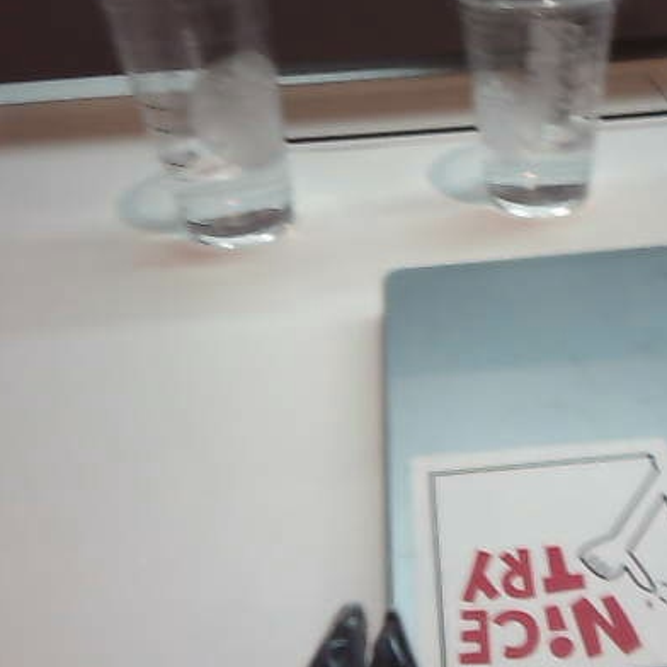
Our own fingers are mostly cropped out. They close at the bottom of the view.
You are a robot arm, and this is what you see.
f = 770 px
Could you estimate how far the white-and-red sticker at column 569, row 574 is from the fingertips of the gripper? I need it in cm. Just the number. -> 14.5
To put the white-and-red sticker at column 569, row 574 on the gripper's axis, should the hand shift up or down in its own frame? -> down
